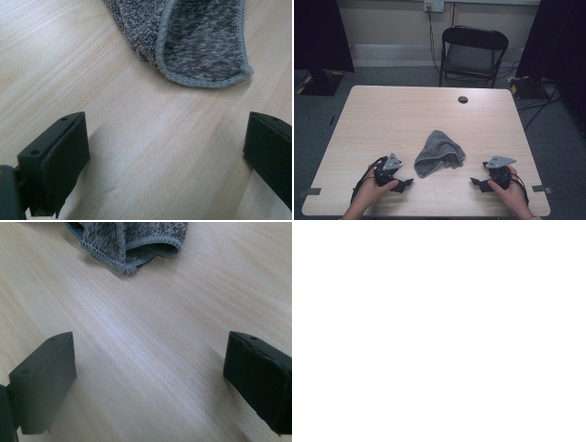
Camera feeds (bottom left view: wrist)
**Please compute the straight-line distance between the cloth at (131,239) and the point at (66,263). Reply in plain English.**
The 3D distance between the cloth at (131,239) and the point at (66,263) comes to 1.9 inches.

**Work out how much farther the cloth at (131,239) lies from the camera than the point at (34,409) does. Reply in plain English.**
The distance from the camera to the cloth at (131,239) minus the distance to the point at (34,409) comes out to 2.9 inches.

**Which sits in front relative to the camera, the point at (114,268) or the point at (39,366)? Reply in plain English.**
Between the point at (39,366) and the point at (114,268), the nearer to the camera turns out to be the point at (39,366).

